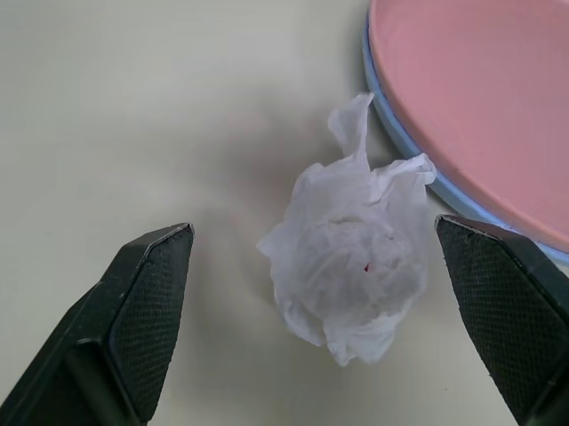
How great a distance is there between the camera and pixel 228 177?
0.470 ft

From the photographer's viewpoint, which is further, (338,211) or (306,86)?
(306,86)

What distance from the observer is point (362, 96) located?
112mm

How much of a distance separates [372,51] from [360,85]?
2.3cm

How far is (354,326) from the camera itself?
9.5 centimetres

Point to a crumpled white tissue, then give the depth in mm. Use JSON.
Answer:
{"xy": [348, 265], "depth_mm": 96}

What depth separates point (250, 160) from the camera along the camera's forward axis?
0.148 metres

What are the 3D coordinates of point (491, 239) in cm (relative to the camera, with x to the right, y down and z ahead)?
(4.5, 0.6, 7.6)

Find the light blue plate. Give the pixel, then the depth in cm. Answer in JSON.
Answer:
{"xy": [391, 115], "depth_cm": 14.1}

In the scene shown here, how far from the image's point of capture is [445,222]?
3.85 inches

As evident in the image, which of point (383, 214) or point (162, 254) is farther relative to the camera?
point (383, 214)

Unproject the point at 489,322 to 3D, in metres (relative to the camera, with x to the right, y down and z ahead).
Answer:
(0.045, 0.024, 0.075)

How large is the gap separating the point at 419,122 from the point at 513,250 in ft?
0.245

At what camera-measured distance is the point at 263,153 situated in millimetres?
150

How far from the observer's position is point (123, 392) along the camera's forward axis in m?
0.060

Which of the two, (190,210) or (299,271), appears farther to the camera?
(190,210)

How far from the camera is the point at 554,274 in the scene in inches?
2.51

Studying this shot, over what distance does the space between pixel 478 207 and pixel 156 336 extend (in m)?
0.116

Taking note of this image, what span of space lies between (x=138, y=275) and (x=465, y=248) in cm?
7.5
